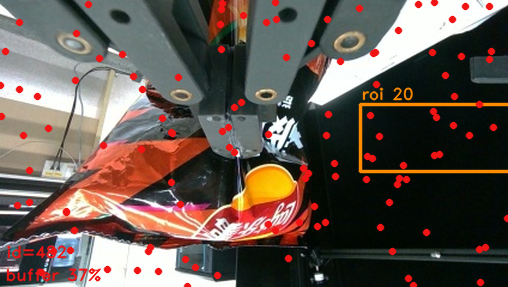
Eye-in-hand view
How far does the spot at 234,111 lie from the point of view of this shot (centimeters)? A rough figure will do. 8 centimetres
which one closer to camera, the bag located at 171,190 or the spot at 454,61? The bag located at 171,190
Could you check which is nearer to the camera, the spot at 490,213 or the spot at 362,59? The spot at 362,59
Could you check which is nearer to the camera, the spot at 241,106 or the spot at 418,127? The spot at 241,106
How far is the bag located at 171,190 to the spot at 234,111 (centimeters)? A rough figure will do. 5 centimetres
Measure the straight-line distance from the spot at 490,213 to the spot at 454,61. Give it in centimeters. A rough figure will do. 56 centimetres
